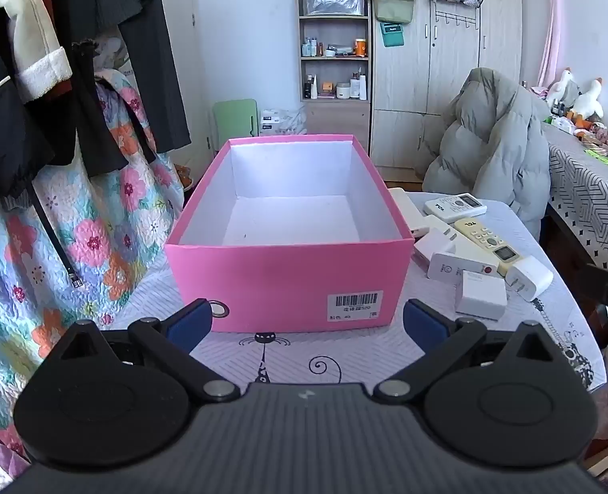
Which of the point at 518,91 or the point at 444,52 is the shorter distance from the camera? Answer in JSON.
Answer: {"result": "point at 518,91"}
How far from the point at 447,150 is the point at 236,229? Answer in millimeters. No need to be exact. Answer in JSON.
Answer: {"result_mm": 922}
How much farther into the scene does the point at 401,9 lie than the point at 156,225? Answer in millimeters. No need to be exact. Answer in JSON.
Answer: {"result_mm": 206}
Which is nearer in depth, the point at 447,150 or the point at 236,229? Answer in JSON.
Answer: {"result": "point at 236,229"}
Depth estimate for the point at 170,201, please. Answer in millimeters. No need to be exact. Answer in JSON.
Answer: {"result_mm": 1235}
